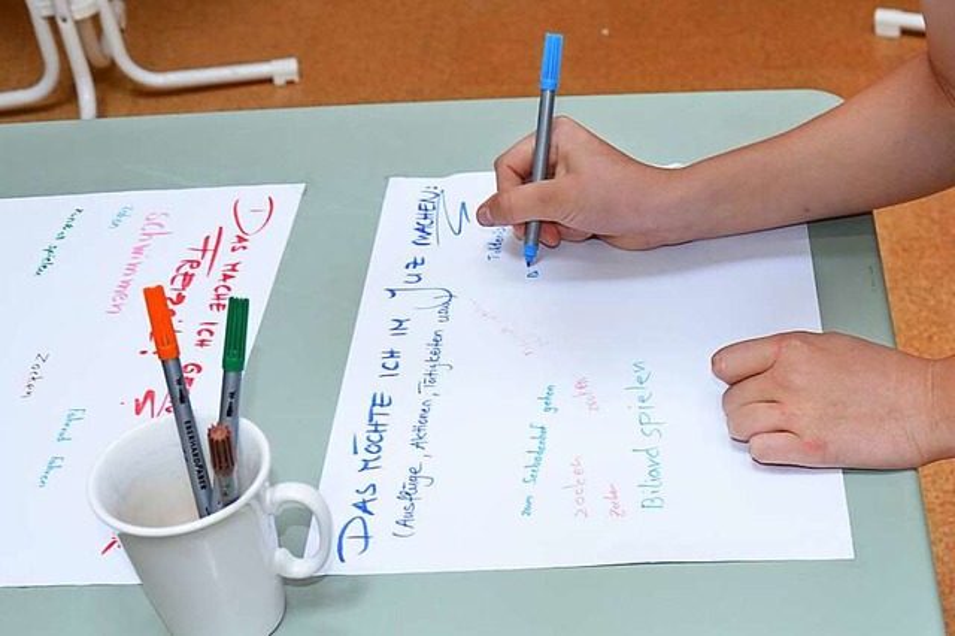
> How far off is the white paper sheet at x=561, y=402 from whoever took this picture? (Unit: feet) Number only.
3.7
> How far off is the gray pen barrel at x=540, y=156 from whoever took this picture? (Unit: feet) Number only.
4.1
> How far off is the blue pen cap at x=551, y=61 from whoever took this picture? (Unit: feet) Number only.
3.9
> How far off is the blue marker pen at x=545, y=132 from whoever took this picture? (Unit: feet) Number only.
4.1
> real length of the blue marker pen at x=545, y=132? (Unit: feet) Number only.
0.4
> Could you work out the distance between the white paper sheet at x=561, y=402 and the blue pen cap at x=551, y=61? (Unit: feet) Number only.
0.7
